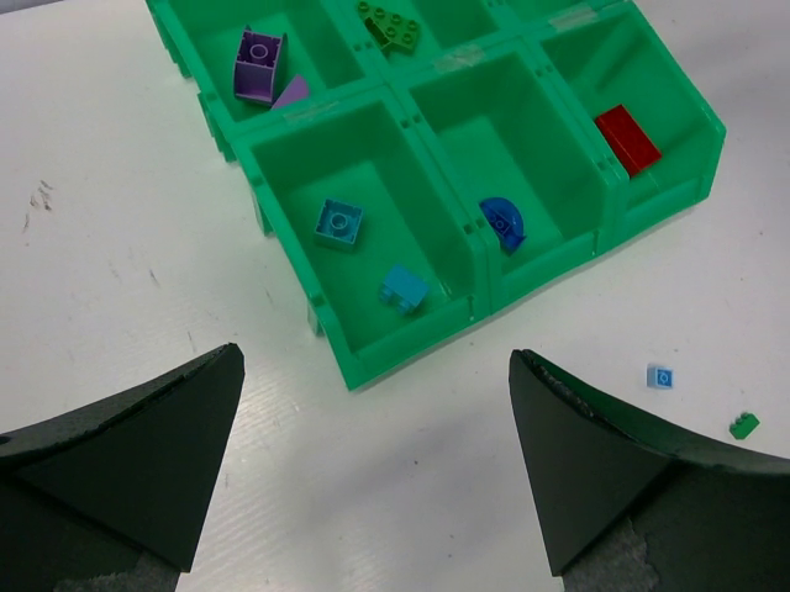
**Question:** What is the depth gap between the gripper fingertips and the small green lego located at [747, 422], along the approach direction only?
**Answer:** 9.9cm

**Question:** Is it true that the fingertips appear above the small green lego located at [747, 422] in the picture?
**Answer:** yes

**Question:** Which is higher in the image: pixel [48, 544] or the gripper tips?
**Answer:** the gripper tips

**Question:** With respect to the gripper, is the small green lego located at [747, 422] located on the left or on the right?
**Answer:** right

